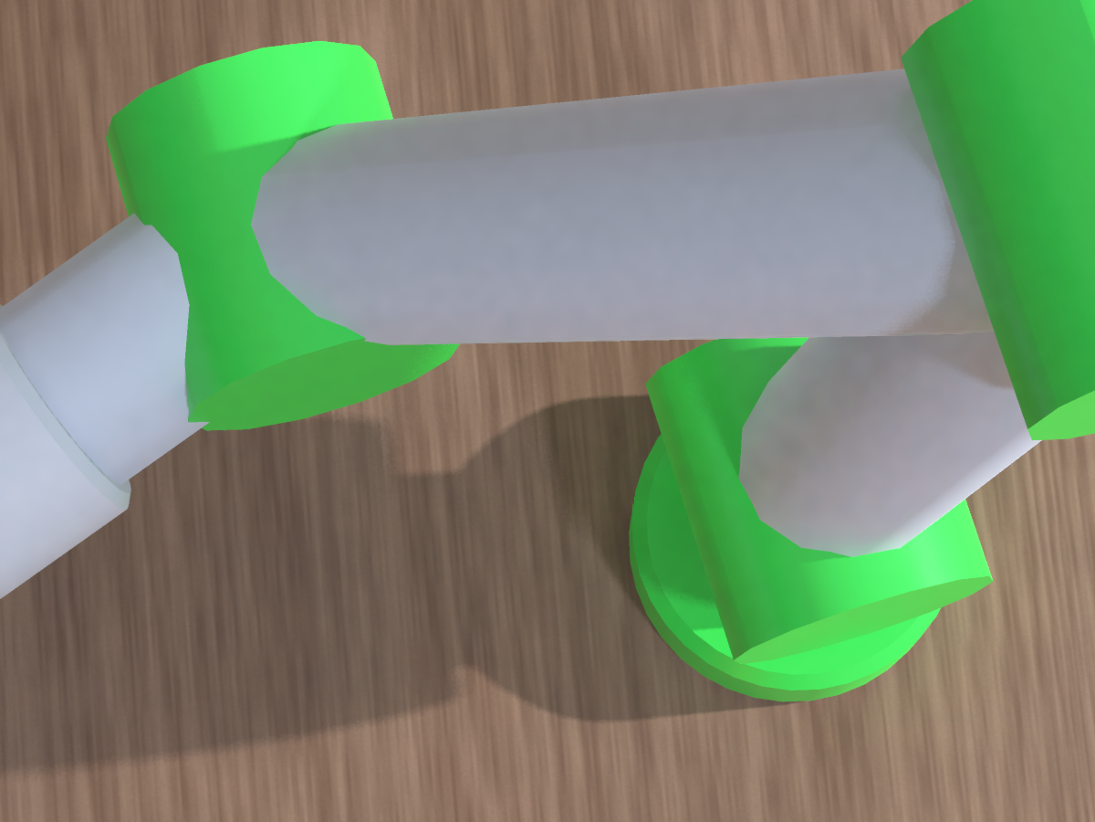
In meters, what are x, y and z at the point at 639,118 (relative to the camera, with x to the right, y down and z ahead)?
(0.020, -0.064, 0.723)

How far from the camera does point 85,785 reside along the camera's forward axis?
0.96 m

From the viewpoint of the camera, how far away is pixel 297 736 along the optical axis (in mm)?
965

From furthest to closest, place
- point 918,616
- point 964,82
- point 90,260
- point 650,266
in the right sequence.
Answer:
point 918,616, point 90,260, point 650,266, point 964,82

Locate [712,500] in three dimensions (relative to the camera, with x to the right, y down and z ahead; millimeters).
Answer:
(43, 23, 860)

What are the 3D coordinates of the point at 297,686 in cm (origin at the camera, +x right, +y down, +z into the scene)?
(-7.4, 8.1, 96.8)

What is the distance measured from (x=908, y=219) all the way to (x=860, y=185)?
14mm

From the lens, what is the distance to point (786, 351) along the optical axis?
0.85 m

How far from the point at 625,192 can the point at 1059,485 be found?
0.31 meters

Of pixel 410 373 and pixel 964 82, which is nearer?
pixel 964 82

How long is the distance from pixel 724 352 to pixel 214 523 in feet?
0.64

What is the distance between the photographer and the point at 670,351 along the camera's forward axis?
990 mm

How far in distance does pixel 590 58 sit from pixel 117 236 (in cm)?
22.3

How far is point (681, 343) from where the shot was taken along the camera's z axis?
990 millimetres

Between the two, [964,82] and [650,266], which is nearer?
[964,82]

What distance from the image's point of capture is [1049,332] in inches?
24.38

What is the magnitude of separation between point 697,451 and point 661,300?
0.15 metres

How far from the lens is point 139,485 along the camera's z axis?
38.57 inches

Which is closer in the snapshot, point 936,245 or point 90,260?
point 936,245

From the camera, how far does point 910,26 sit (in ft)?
3.32

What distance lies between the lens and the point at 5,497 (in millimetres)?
818

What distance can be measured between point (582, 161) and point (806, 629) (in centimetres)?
17.8

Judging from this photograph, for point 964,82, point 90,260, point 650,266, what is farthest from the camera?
point 90,260
